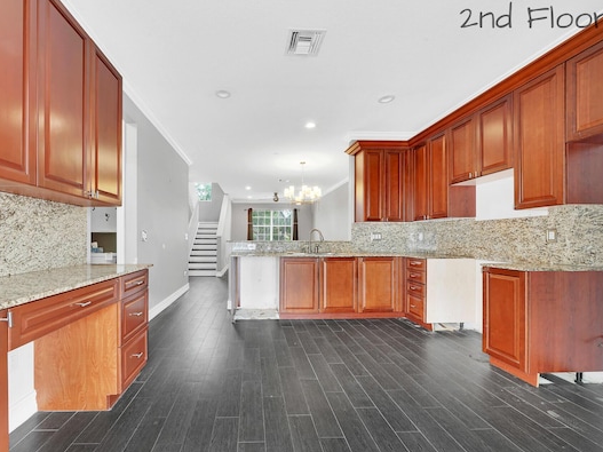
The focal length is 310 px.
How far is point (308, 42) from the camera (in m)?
2.586
